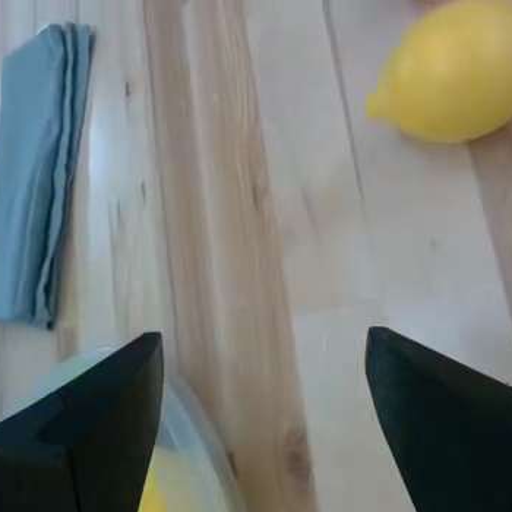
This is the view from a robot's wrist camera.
Prompt: Gripper frame: the yellow fruit at (x=465, y=72)'s up/down offset from the tool axis, in inches? Answer in a sentence.
Response: The vertical component of the yellow fruit at (x=465, y=72)'s offset from the gripper axis, in the wrist image, is 2.5 inches up.

Prompt: Sideways move to line up with the yellow fruit at (x=465, y=72), please. [inches] Answer in a sentence.
Response: The off-center distance of the yellow fruit at (x=465, y=72) from the gripper centerline is 2.6 inches right.

Prompt: how far is the yellow fruit at (x=465, y=72) in front of gripper along the direction its pointing
[inches] Answer in a sentence.
Response: The forward offset of the yellow fruit at (x=465, y=72) from the gripper's fingertips along the tool axis is 2.3 inches.

